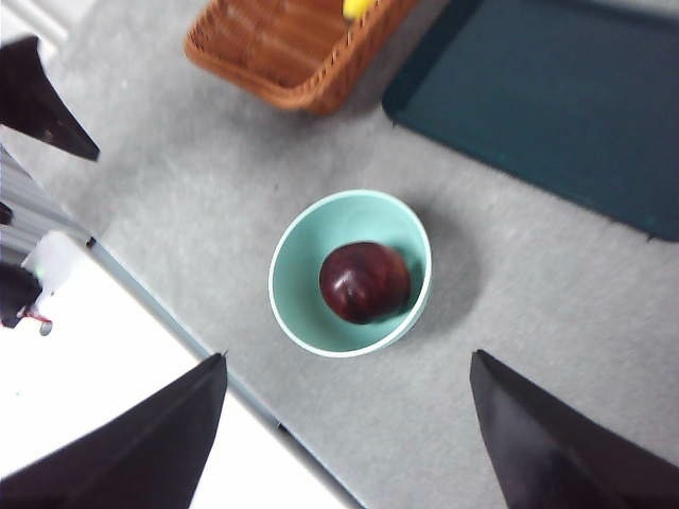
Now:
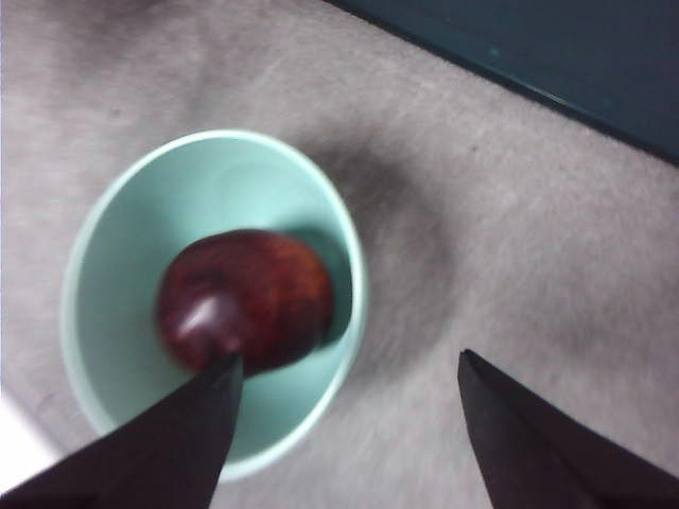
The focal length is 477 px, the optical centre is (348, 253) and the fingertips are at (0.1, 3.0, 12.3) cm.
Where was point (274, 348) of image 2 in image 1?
[382, 297]
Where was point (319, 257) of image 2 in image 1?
[403, 260]
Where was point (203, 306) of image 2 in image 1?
[347, 274]
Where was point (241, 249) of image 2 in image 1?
[366, 248]
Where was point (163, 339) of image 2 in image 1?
[323, 292]
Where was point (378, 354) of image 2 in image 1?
[435, 318]
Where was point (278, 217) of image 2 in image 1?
[378, 241]
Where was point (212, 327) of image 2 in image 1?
[352, 283]
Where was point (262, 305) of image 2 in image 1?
[377, 275]
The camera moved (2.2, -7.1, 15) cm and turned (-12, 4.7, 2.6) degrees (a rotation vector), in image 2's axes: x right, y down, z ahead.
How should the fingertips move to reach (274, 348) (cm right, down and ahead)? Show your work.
Match in image 1: (382, 297)
Lens distortion: small
With the camera's turn undone = (382, 297) rotated by (12, -4.7, -2.6) degrees = (342, 196)
Parallax in y = 196 - 348 = -152 px
Pixels from centre = 196 - 253 = -57 px
Depth = (focal length * move down - pixels from centre * move ahead) / parallax = (477 * (-7.1) - (-57) * 15) / (-152) = (-3386.7 - (-855)) / (-152) = -2531.7 / (-152) = 16.7 cm
Right of the camera = (x - centre x) * depth / focal length = (274 - 348) * 16.7 / 477 = -2.6 cm
Down from the camera = (y - centre y) * depth / focal length = (348 - 253) * 16.7 / 477 = 3.3 cm
Offset = (right, down, depth) - fingertips = (-2.6, 3.3, 16.7) - (0.1, 3.0, 12.3) = (-2.7, 0.3, 4.4) cm
Between the fingers? no
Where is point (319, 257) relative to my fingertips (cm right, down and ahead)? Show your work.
Match in image 1: (403, 260)
Lens distortion: small
With the camera's turn undone = (403, 260) rotated by (12, -4.7, -2.6) degrees = (362, 157)
Parallax in y = 157 - 257 = -100 px
Pixels from centre = 157 - 253 = -96 px
Depth = (focal length * move down - pixels from centre * move ahead) / parallax = (477 * (-7.1) - (-96) * 15) / (-100) = (-3386.7 - (-1440)) / (-100) = -1946.7 / (-100) = 19.5 cm
Right of the camera = (x - centre x) * depth / focal length = (319 - 348) * 19.5 / 477 = -1.2 cm
Down from the camera = (y - centre y) * depth / focal length = (257 - 253) * 19.5 / 477 = 0.2 cm
Offset = (right, down, depth) - fingertips = (-1.2, 0.2, 19.5) - (0.1, 3.0, 12.3) = (-1.3, -2.8, 7.2) cm
Between the fingers? no
